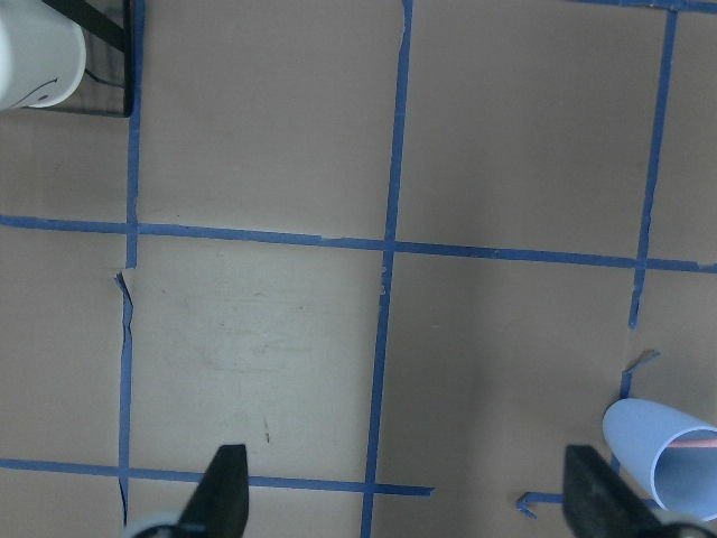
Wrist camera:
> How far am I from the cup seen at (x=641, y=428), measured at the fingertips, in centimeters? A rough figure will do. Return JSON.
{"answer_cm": 37}
